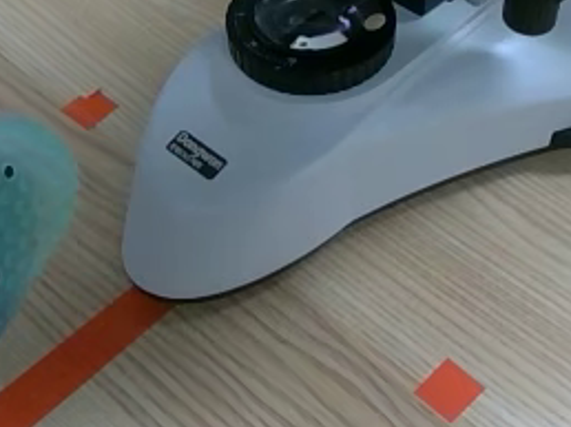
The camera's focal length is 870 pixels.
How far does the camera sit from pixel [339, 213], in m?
Roughly 0.344 metres
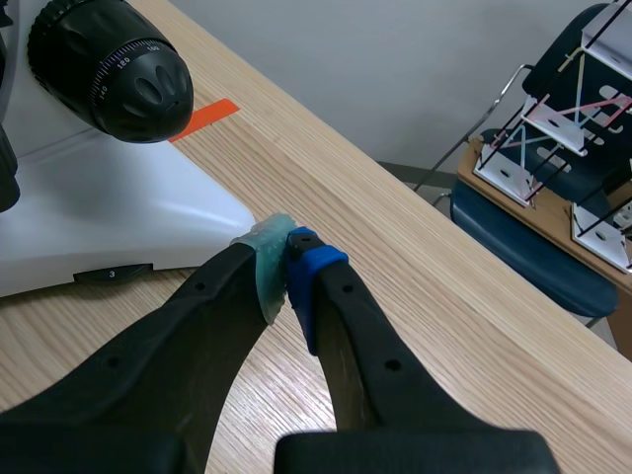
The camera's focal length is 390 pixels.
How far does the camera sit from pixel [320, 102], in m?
Roughly 1.211 metres
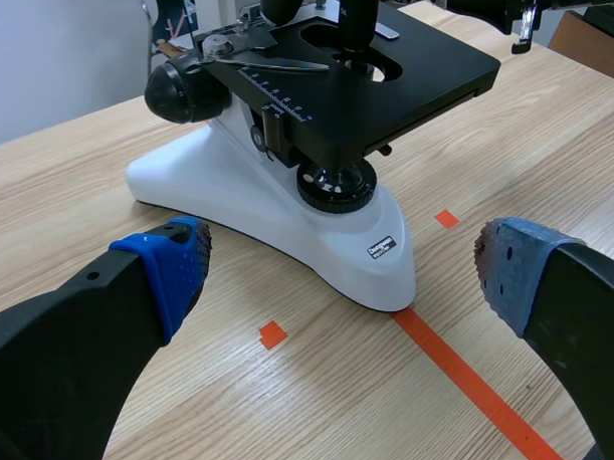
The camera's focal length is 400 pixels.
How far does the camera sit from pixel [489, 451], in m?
Roughly 0.268 metres
